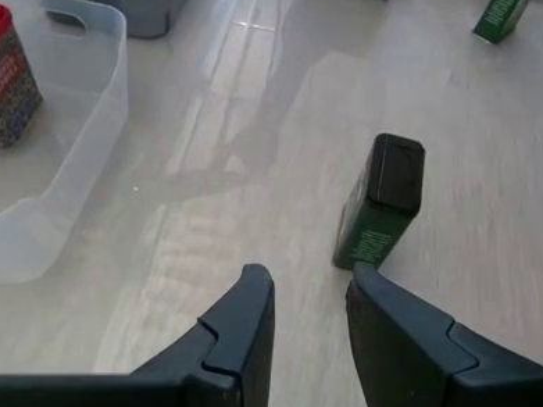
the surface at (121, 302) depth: 291 mm
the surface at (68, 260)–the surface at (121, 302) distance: 49 mm
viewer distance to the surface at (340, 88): 440 mm
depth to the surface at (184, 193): 346 mm
